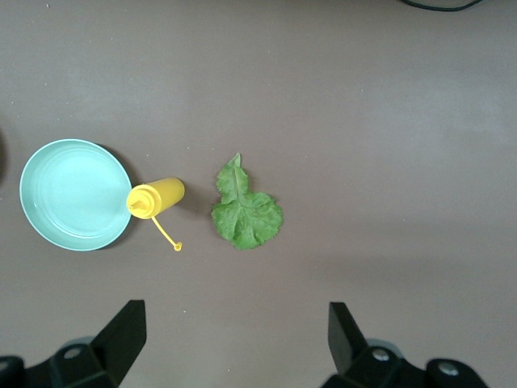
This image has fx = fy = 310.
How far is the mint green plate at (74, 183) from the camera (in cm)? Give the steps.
Actual size ≈ 19.7 cm
Opposite edges: (75, 139), (75, 250)
Size in the image = 250 - 139 = 111 px
Distance from the camera = focal length * actual size / size in the image = 310 * 19.7 / 111 = 55.0 cm
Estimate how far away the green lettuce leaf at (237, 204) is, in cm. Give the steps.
Actual size ≈ 14.3 cm
Opposite edges: (217, 178), (265, 241)
Size in the image = sqrt((265 - 217)^2 + (241 - 178)^2) = 79 px
Distance from the camera = focal length * actual size / size in the image = 310 * 14.3 / 79 = 56.1 cm
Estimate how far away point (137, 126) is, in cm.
54.6
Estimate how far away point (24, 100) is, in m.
0.541
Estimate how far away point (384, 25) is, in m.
0.515
